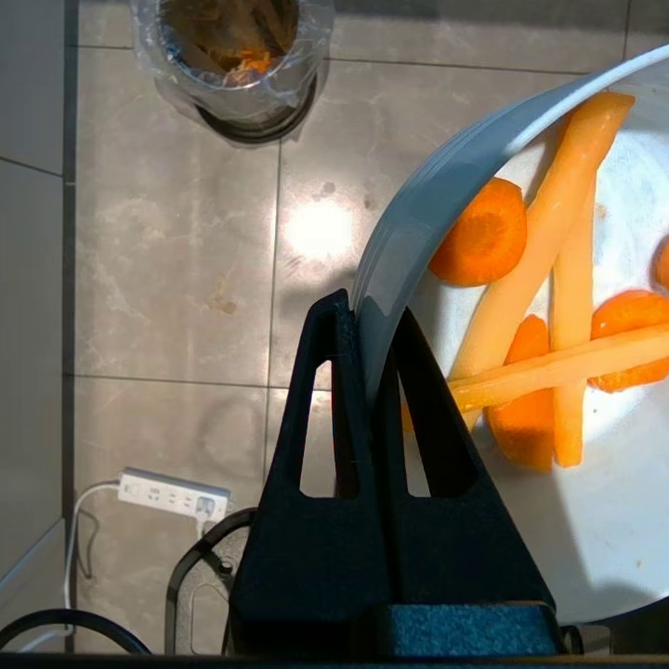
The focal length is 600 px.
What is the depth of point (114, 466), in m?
1.18
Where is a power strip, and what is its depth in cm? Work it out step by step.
Position in the image: (196, 500)
Endpoints: (120, 483), (227, 507)
Size in pixels = √((227 - 120)² + (507 - 483)²) = 110 px
Physical size ≈ 21.0 cm
Depth = focal length × physical size / size in pixels = 600 × 21.0 / 110 = 114.5 cm
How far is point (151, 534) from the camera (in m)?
1.20
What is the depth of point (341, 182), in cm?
109.6
